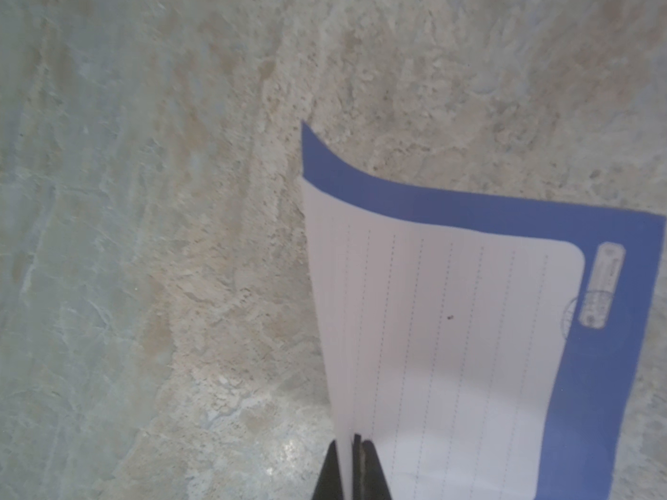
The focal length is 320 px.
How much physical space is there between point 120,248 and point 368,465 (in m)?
0.104

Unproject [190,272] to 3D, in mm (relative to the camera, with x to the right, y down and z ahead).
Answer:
(-48, 8, 111)

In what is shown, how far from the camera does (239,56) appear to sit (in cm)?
10.4

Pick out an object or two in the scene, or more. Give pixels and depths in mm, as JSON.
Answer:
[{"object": "letter paper", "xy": [455, 343], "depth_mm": 96}]

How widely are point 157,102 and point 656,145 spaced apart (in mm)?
146

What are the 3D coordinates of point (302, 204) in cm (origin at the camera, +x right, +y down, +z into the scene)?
(-0.9, -1.3, 10.2)

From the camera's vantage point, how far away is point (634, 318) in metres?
0.086

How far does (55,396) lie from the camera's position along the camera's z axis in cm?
12.6

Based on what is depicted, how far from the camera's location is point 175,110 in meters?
0.109

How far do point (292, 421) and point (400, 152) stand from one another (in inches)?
3.46

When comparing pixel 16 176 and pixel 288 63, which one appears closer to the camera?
pixel 288 63

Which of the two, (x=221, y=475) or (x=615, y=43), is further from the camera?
(x=221, y=475)

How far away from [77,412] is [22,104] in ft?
0.345

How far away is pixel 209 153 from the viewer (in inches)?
4.23

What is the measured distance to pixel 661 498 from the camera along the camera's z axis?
0.083 m

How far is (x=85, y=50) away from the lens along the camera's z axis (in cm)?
11.5

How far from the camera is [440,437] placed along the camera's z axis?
0.320 feet
